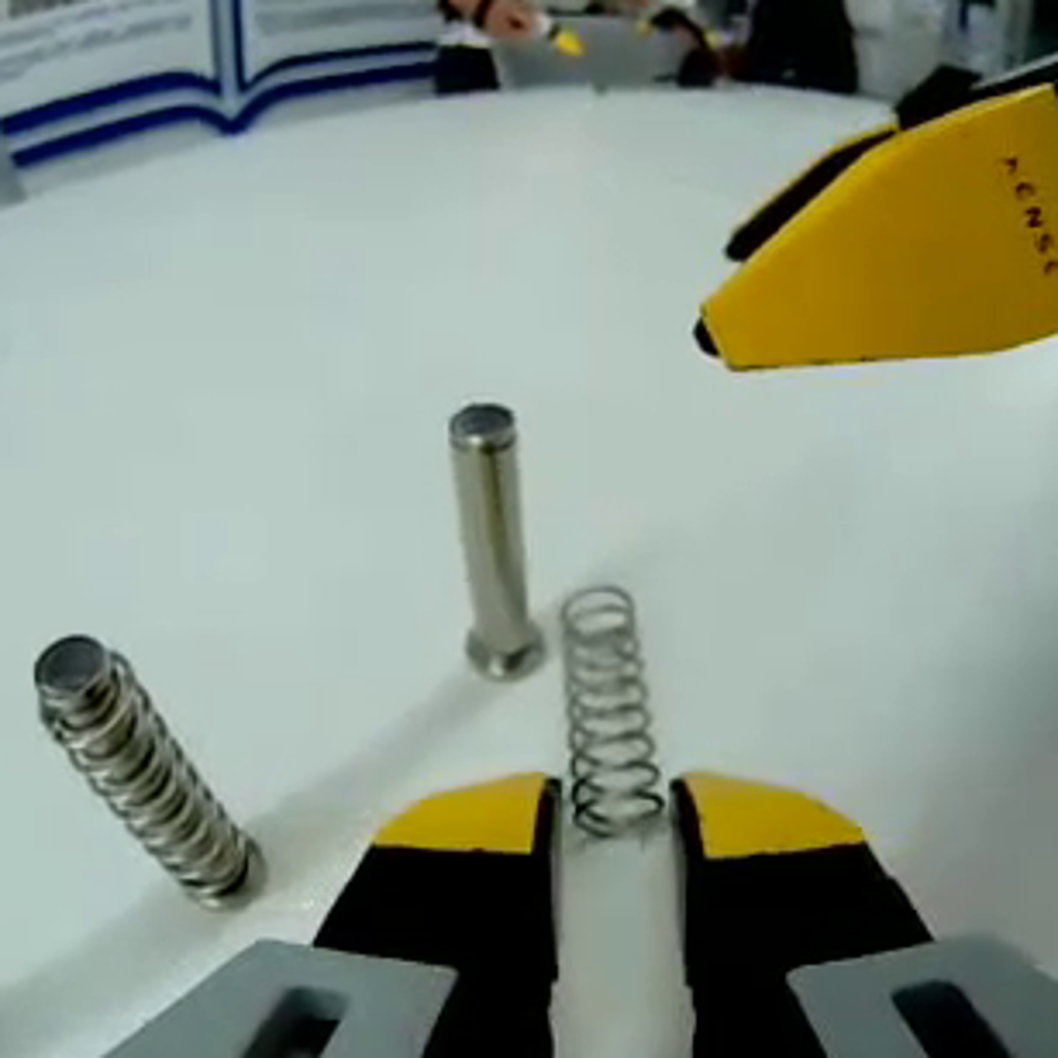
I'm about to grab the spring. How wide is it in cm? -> 1.7 cm.
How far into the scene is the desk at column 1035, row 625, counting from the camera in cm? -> 15.4 cm.
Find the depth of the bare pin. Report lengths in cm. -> 12.8 cm.
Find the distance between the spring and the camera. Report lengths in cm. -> 13.7 cm.
